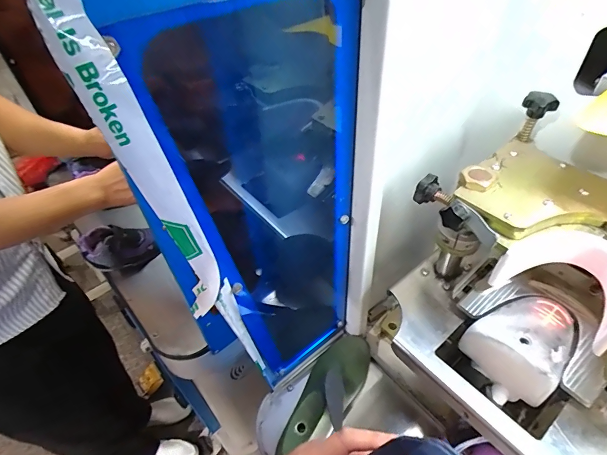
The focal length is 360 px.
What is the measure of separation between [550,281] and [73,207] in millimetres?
677

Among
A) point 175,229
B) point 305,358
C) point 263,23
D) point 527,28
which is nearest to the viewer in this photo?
point 175,229

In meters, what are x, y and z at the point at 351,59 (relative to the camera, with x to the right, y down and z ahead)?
(0.042, -0.145, 0.314)

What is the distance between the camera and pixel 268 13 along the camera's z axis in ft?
1.742

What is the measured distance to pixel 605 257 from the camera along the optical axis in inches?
13.74

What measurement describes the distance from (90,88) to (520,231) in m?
0.378

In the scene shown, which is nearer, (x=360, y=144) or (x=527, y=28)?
(x=360, y=144)

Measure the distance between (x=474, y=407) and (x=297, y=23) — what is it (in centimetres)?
59.9

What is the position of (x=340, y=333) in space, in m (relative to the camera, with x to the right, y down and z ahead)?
(0.064, 0.184, 0.633)

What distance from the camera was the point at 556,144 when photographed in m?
0.459

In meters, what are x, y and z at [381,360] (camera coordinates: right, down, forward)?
(0.133, 0.226, 0.624)

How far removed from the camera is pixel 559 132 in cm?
45.3

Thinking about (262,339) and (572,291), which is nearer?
(572,291)

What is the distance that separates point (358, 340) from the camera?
610 millimetres

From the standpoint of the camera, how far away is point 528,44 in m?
0.475

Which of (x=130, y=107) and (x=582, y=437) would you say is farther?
(x=582, y=437)

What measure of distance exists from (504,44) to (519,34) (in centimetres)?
2.2

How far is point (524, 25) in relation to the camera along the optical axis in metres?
0.460

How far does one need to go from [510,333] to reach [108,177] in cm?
60.0

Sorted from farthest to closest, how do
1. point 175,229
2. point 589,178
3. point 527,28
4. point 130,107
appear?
point 527,28 → point 589,178 → point 175,229 → point 130,107

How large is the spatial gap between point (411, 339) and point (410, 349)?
0.041 ft

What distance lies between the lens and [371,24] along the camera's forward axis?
293 mm

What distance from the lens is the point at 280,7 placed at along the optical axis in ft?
1.792
